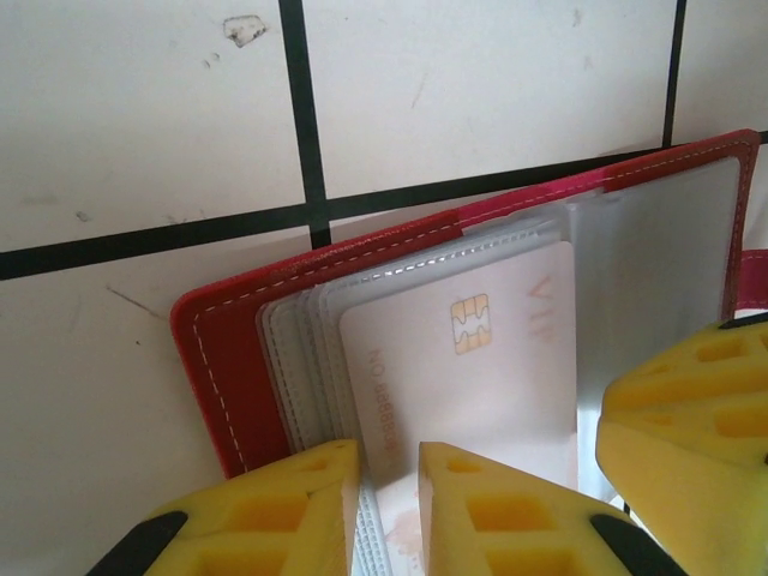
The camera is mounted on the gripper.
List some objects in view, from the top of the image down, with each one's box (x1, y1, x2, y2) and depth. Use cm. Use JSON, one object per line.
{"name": "red card holder", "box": [170, 131, 768, 476], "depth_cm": 7.9}
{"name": "white VIP card", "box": [304, 217, 562, 438], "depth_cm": 8.2}
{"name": "white VIP card", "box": [340, 241, 577, 575], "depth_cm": 9.7}

